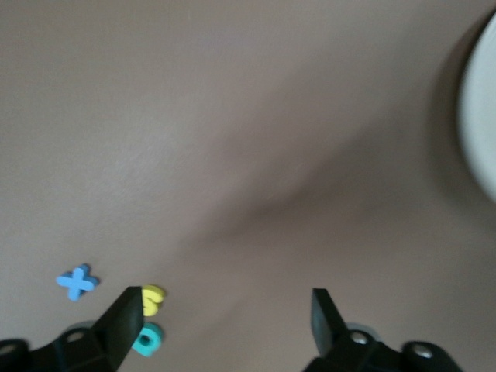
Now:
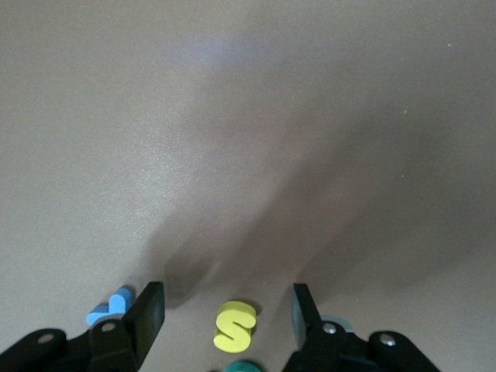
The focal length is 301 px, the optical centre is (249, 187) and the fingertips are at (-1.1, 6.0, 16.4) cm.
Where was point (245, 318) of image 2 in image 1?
[155, 296]
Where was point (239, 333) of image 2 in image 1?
[150, 305]
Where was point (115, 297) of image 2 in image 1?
[78, 270]
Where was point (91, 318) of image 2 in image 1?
[62, 281]
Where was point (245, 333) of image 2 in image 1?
[153, 305]
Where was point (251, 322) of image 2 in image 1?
[159, 299]
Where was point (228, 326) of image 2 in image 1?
[144, 299]
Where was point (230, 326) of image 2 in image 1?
[145, 300]
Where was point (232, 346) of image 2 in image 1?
[146, 312]
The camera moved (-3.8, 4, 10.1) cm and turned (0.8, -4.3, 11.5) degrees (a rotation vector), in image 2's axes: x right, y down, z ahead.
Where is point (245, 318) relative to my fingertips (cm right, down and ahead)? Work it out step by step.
Same point in image 1: (155, 296)
Lens distortion: small
With the camera's turn undone = (155, 296) rotated by (-0.8, 4.3, -11.5) degrees = (202, 313)
Shift in x = 202 − 245 = -43 px
Pixels from centre = 202 − 249 = -47 px
Depth = (focal length × move right − pixels from centre × move ahead) / shift = (301 × (-3.8) − (-47) × 10.1) / (-43) = (-1143.8 − (-474.7)) / (-43) = -669.1 / (-43) = 15.6 cm
Right of the camera = (x − centre x) × depth / focal length = (245 − 249) × 15.6 / 301 = -0.2 cm
Down from the camera = (y − centre y) × depth / focal length = (318 − 187) × 15.6 / 301 = 6.8 cm
From the fingertips = (right, down, depth) − fingertips = (-0.2, 6.8, 15.6) − (-1.1, 6.0, 16.4) = (0.9, 0.8, -0.8) cm
Would the fingertips close on that exact spot? yes
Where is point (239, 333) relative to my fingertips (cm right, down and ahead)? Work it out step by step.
Same point in image 1: (150, 305)
Lens distortion: small
With the camera's turn undone = (150, 305) rotated by (-0.8, 4.3, -11.5) degrees = (199, 323)
Shift in x = 199 − 239 = -40 px
Pixels from centre = 199 − 249 = -50 px
Depth = (focal length × move right − pixels from centre × move ahead) / shift = (301 × (-3.8) − (-50) × 10.1) / (-40) = (-1143.8 − (-505)) / (-40) = -638.8 / (-40) = 16.0 cm
Right of the camera = (x − centre x) × depth / focal length = (239 − 249) × 16.0 / 301 = -0.5 cm
Down from the camera = (y − centre y) × depth / focal length = (333 − 187) × 16.0 / 301 = 7.8 cm
From the fingertips = (right, down, depth) − fingertips = (-0.5, 7.8, 16.0) − (-1.1, 6.0, 16.4) = (0.6, 1.8, -0.4) cm
Would the fingertips close on that exact spot? maybe
